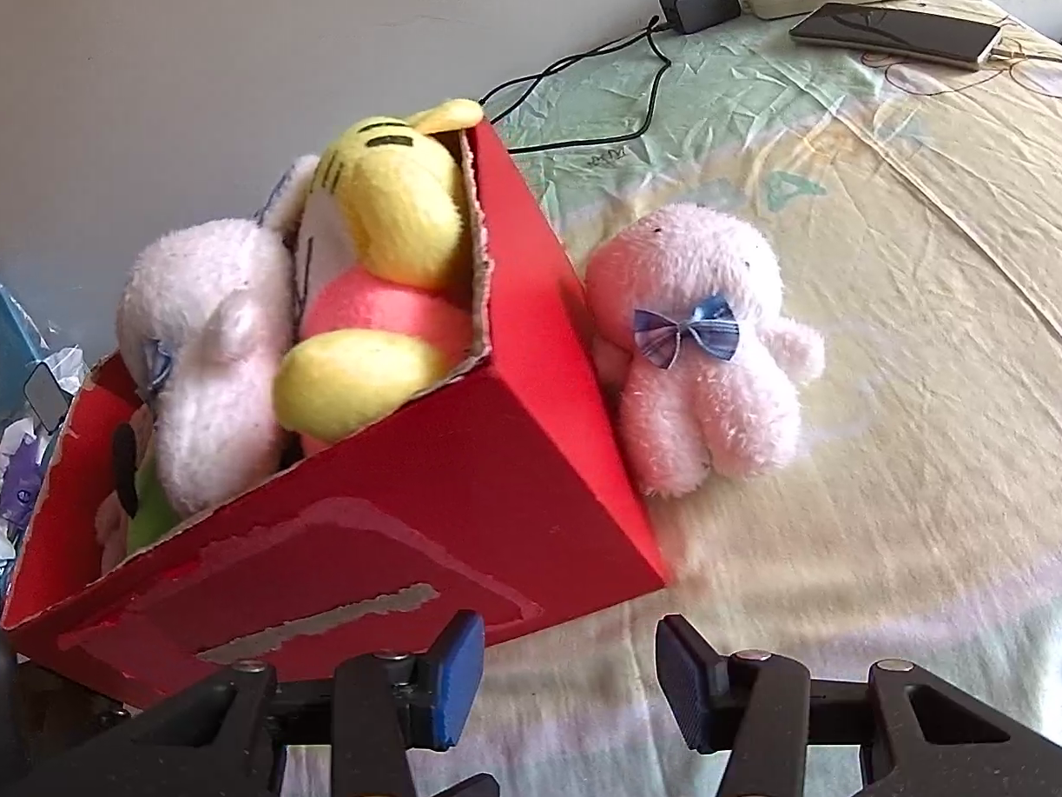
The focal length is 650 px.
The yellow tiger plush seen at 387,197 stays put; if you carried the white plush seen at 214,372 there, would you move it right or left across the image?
Right.
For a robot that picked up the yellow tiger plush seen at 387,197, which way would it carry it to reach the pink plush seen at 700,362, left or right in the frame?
Right.
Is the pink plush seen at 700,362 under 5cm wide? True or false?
False.
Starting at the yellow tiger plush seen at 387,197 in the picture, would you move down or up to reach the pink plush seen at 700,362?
Down.
